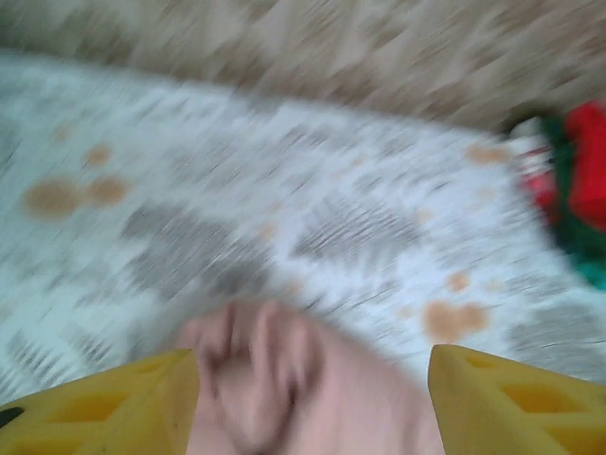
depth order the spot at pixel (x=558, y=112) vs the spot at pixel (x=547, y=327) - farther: The spot at pixel (x=558, y=112).
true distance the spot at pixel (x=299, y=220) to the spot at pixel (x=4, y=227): 24.1 cm.
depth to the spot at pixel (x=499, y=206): 47.1 cm.
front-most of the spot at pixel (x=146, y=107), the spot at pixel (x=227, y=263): The spot at pixel (x=227, y=263).
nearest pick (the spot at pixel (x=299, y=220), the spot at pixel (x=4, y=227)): The spot at pixel (x=4, y=227).
